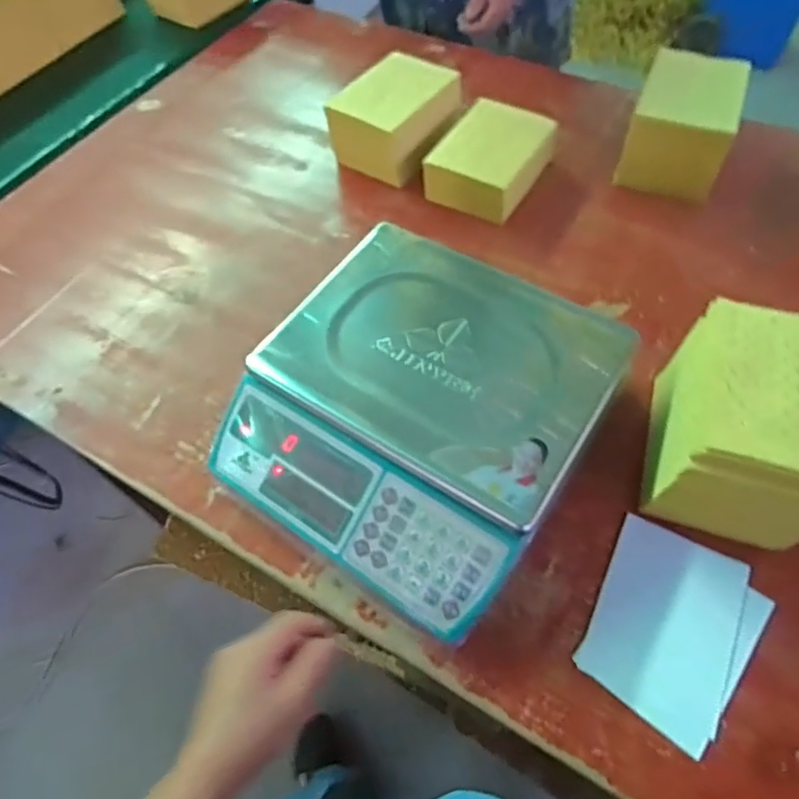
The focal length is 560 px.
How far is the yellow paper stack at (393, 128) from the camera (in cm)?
79.1
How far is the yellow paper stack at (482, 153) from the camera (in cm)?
76.2
